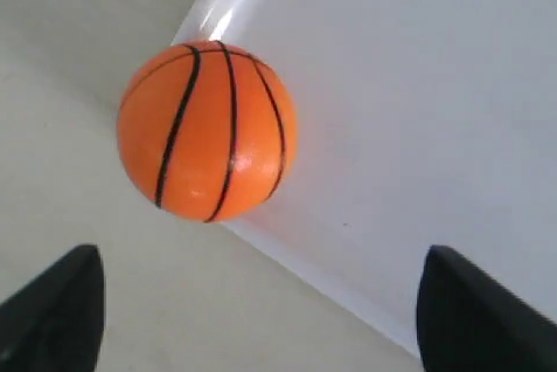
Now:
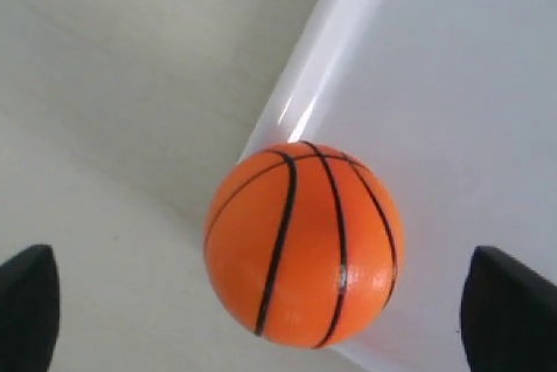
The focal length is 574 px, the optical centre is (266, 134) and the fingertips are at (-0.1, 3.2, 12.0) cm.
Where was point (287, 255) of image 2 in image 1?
[184, 136]
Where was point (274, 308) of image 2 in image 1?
[171, 183]
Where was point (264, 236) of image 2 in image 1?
[165, 117]
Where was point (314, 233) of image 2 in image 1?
[209, 118]
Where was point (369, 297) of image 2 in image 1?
[257, 181]
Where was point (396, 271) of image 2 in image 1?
[285, 161]
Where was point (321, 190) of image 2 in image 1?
[221, 79]
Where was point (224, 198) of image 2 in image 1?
[135, 82]
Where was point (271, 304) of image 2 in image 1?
[168, 179]
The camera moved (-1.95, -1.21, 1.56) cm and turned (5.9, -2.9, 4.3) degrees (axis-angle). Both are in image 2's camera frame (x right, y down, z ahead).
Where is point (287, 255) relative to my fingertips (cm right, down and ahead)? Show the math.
In image 1: (184, 136)
Lens distortion: small
Without the rotation = (184, 136) rotated by (-5.9, 2.9, -4.3) degrees = (216, 200)
Disparity in x = 216 - 287 = -71 px
Pixels from centre = 216 - 266 = -50 px
Depth = (focal length · move right - pixels from centre · move ahead) / disparity = (574 · (-1.95) - (-50) · 1.56) / (-71) = (-1119.3 - (-78)) / (-71) = -1041.3 / (-71) = 14.7 cm
Right of the camera = (x - centre x) · depth / focal length = (287 - 266) · 14.7 / 574 = 0.5 cm
Down from the camera = (y - centre y) · depth / focal length = (255 - 134) · 14.7 / 574 = 3.1 cm
Offset = (right, down, depth) - fingertips = (0.5, 3.1, 14.7) - (-0.1, 3.2, 12.0) = (0.6, -0.1, 2.7) cm
Would the fingertips close on that exact spot? no
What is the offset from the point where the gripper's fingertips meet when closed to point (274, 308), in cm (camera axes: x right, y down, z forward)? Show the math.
In image 1: (171, 183)
Lens distortion: small
Without the rotation = (171, 183) rotated by (-5.9, 2.9, -4.3) degrees = (206, 249)
Disparity in x = 206 - 274 = -68 px
Pixels from centre = 206 - 266 = -60 px
Depth = (focal length · move right - pixels from centre · move ahead) / disparity = (574 · (-1.95) - (-60) · 1.56) / (-68) = (-1119.3 - (-93.6)) / (-68) = -1025.7 / (-68) = 15.1 cm
Right of the camera = (x - centre x) · depth / focal length = (274 - 266) · 15.1 / 574 = 0.2 cm
Down from the camera = (y - centre y) · depth / focal length = (308 - 134) · 15.1 / 574 = 4.6 cm
Offset = (right, down, depth) - fingertips = (0.2, 4.6, 15.1) - (-0.1, 3.2, 12.0) = (0.3, 1.4, 3.1) cm
Would the fingertips close on that exact spot? no
